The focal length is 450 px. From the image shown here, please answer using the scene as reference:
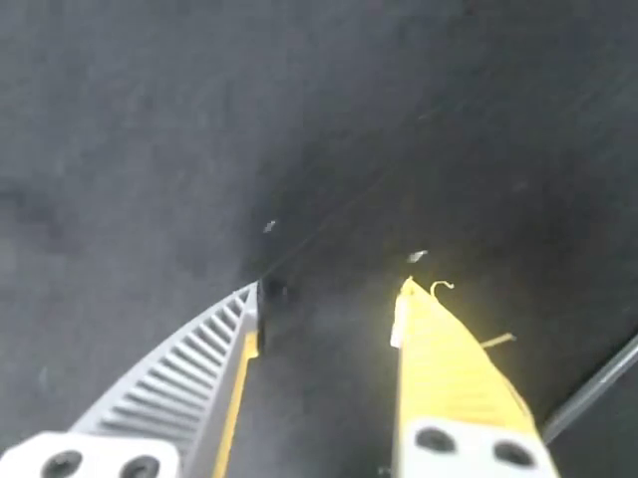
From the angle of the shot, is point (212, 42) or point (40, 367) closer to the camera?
point (212, 42)

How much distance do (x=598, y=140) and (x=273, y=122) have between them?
0.086 metres

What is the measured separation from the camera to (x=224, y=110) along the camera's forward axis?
0.115m

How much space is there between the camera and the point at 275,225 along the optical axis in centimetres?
12.6

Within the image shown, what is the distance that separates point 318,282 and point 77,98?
0.261 feet

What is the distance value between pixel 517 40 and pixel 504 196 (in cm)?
4.0

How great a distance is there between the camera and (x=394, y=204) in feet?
0.408

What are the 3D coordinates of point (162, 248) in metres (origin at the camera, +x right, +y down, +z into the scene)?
(-0.041, 0.005, 0.127)

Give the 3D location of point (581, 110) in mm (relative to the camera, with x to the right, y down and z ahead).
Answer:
(71, -32, 118)

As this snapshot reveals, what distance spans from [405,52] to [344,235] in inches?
1.96

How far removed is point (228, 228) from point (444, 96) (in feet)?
0.219

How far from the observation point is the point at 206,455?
0.078 meters

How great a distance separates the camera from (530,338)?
0.457 ft

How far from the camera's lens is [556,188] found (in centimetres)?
12.5

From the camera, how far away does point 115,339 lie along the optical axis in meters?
0.136

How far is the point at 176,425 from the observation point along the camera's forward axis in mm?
79

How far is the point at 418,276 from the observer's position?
0.432ft

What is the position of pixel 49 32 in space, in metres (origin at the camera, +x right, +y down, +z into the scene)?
(-0.062, -0.048, 0.108)

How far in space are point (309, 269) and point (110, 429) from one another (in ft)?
0.220

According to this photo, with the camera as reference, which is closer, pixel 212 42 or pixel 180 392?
pixel 180 392

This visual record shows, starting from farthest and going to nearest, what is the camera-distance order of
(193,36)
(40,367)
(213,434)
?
1. (40,367)
2. (193,36)
3. (213,434)

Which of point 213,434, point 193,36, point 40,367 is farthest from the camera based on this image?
point 40,367

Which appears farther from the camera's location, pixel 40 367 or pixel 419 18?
pixel 40 367
